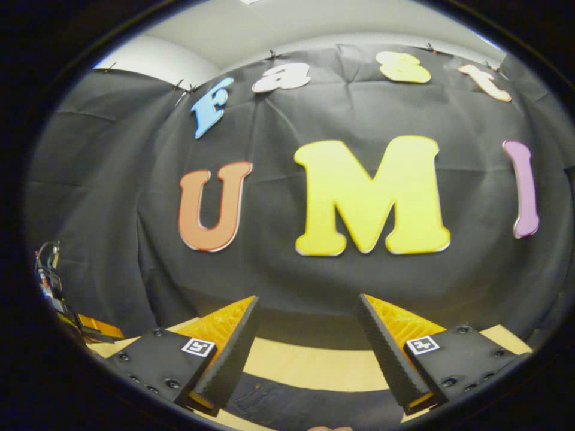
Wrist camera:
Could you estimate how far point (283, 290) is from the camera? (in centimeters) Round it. It's roughly 46 cm from the lens.
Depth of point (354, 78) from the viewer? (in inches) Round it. Depth: 17 in.
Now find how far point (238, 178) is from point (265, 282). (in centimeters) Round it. About 34 cm.
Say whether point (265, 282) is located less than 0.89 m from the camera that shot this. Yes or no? yes
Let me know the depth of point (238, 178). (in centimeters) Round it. Approximately 53 cm.
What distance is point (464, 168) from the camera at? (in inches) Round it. 12 in, roughly.
